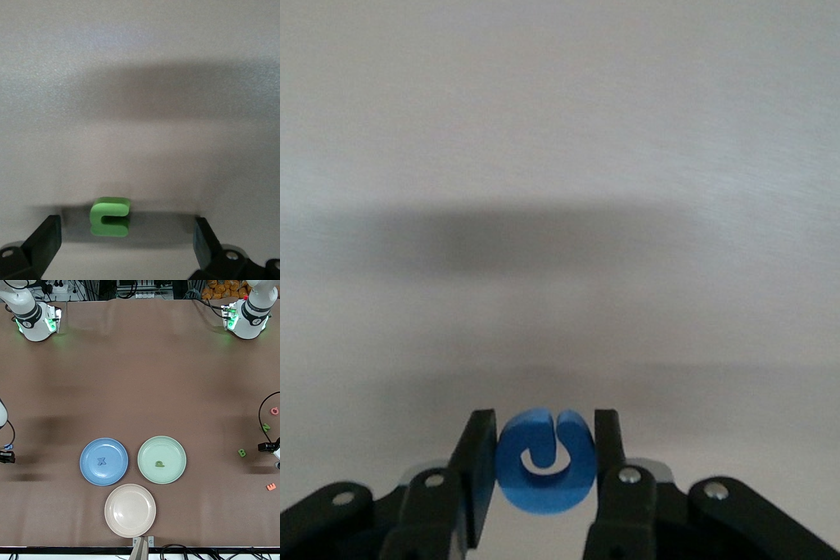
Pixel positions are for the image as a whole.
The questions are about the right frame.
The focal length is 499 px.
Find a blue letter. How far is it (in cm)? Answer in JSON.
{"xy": [538, 490], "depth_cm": 14.0}
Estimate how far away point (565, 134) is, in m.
0.20
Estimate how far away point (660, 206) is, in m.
0.20
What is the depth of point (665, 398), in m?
0.21
